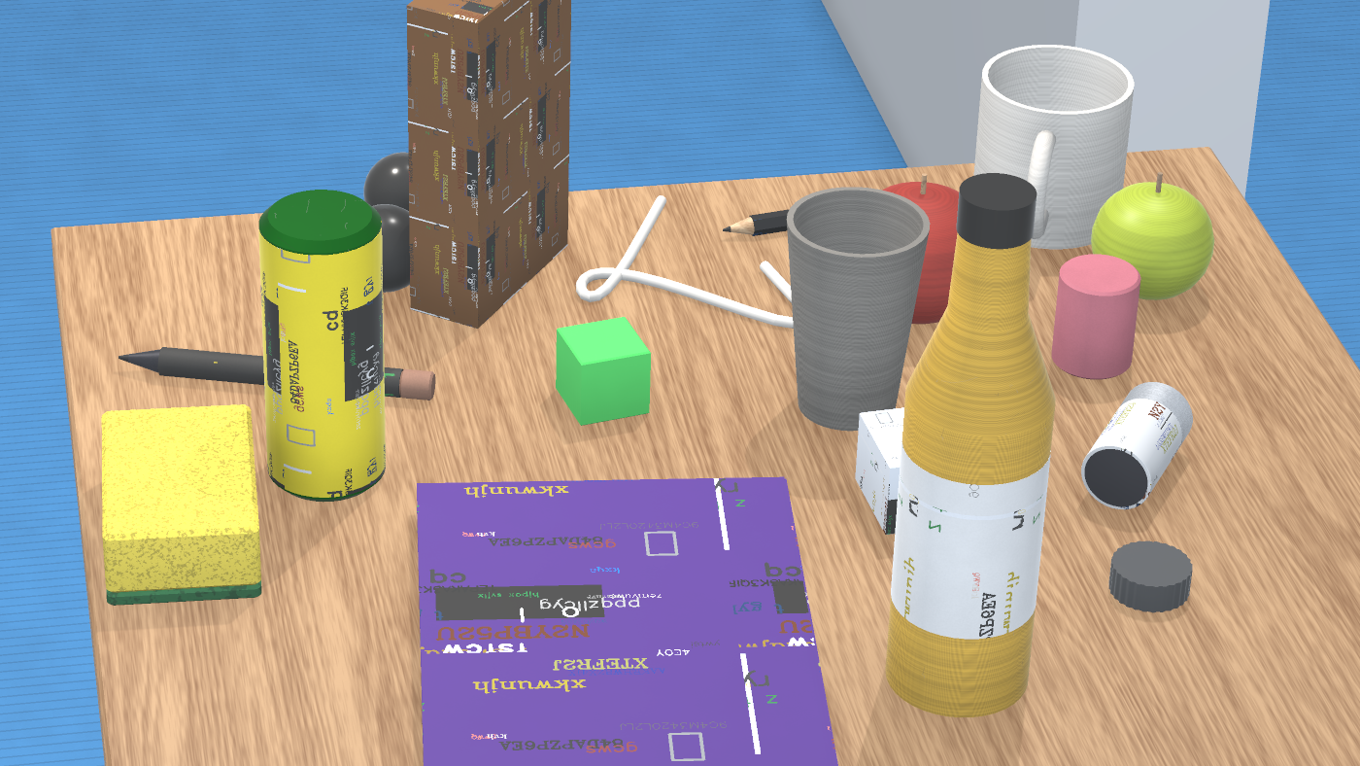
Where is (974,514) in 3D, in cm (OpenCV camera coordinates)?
(11.7, 5.2, 144.7)

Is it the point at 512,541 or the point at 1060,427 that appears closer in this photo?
the point at 512,541

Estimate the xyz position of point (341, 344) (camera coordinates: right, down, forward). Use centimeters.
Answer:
(-14.7, -1.7, 157.6)

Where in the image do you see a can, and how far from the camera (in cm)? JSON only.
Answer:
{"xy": [323, 344], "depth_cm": 157.4}

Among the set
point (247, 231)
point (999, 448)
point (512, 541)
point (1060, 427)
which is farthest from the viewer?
point (247, 231)

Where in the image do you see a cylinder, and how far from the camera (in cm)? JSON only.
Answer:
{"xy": [1096, 316], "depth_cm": 170.9}

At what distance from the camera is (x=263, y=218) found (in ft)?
5.150

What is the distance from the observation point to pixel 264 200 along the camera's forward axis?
3322mm

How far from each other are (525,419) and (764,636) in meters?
0.214

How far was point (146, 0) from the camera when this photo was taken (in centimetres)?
366.5

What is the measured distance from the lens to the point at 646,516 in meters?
1.596

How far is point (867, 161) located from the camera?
11.218 feet

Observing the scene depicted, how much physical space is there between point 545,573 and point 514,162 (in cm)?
26.2

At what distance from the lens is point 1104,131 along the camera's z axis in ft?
5.926

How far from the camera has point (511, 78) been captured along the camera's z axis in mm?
1712

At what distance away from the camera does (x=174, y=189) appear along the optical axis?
3.336 meters

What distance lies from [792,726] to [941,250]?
0.336 metres

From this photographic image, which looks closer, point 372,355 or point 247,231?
point 372,355

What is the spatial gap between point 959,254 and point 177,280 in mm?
513
